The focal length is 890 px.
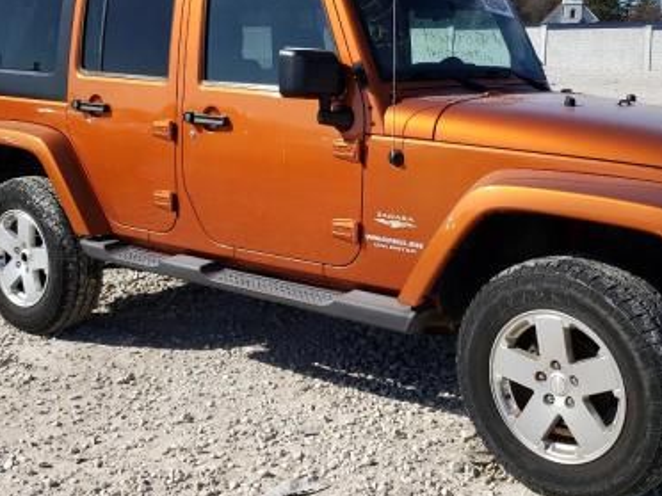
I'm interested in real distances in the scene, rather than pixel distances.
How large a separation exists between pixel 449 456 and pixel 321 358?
4.05 ft

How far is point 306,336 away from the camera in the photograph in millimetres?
5038

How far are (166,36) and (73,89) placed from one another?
2.35 feet

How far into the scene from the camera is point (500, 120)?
3.37 m

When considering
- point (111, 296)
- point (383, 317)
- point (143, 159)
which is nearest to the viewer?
point (383, 317)

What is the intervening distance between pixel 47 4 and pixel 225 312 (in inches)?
80.7

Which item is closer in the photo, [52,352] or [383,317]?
[383,317]

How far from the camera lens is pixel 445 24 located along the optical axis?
4.17 metres

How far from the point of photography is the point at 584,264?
3.13 meters

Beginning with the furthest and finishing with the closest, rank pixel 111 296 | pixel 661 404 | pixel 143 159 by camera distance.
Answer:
pixel 111 296 → pixel 143 159 → pixel 661 404

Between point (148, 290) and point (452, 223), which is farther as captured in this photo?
point (148, 290)

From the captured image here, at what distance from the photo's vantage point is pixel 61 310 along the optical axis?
16.3 feet

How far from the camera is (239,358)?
15.7 ft

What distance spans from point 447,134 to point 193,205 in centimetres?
148

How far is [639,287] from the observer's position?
300 cm

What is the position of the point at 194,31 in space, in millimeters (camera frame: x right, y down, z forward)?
(-646, -1035, 4245)

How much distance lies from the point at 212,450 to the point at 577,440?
1.51m

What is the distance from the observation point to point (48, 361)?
480 centimetres

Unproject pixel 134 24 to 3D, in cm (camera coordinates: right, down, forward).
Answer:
(-100, -114, 455)

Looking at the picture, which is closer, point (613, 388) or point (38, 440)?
point (613, 388)

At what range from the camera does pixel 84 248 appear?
4795 mm

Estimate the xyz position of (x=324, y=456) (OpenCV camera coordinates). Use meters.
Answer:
(-0.02, 0.86, 3.69)

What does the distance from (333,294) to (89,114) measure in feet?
5.73
